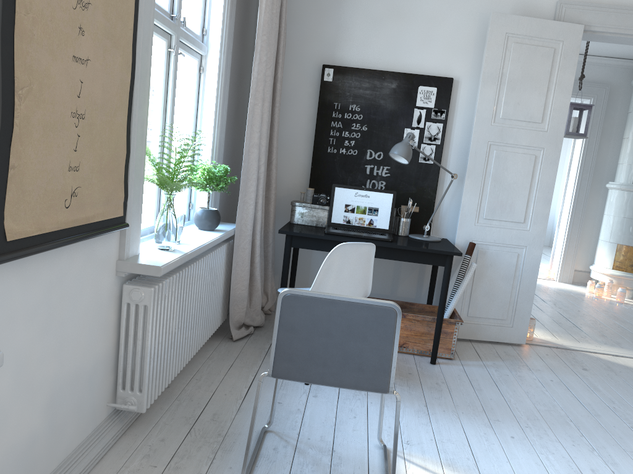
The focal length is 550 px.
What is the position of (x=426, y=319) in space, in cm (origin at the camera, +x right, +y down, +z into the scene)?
(73, 48, 364)

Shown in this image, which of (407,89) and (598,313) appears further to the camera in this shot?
(598,313)

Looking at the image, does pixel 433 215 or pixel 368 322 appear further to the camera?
pixel 433 215

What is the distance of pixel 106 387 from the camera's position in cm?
223

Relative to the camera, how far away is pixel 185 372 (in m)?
3.01

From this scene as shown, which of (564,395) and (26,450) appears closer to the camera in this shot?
(26,450)

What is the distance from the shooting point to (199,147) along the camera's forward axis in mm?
3318

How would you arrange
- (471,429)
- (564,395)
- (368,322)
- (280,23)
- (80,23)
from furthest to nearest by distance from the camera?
(280,23) → (564,395) → (471,429) → (368,322) → (80,23)

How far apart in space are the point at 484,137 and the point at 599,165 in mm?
3836

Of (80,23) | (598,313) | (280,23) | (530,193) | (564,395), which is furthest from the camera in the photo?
(598,313)

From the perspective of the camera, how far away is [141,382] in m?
2.32

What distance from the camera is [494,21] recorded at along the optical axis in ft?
12.3

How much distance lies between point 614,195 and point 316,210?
450cm

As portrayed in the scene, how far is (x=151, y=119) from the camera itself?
8.70 feet

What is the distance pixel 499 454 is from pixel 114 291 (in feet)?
6.07

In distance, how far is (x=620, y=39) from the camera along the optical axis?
155 inches

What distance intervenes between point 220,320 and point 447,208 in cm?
189

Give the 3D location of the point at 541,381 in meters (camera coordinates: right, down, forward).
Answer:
(1.43, 0.86, 3.49)

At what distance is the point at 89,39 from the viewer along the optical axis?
168 cm

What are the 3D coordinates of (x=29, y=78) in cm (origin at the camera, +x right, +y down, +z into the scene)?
(-74, -43, 140)

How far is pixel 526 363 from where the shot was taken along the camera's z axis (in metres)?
3.79

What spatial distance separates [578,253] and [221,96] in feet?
18.2

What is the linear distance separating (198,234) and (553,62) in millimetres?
2733
